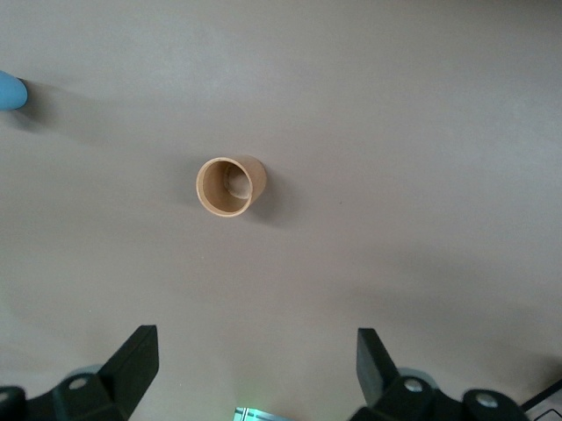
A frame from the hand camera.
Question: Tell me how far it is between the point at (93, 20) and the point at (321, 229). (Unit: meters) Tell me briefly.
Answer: My estimate is 0.518 metres.

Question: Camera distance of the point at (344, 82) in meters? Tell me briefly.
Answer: That's 0.541 metres.

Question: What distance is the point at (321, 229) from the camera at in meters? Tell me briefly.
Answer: 0.594 metres, roughly.

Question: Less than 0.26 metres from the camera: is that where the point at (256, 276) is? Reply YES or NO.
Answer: NO

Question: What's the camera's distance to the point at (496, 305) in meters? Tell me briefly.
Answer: About 0.592 metres from the camera.

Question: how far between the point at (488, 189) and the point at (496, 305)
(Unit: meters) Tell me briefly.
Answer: I get 0.210 metres.

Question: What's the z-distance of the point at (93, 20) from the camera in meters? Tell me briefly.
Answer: Looks like 0.558 metres.

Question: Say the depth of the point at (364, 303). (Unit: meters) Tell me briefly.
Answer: Depth: 0.614 metres.

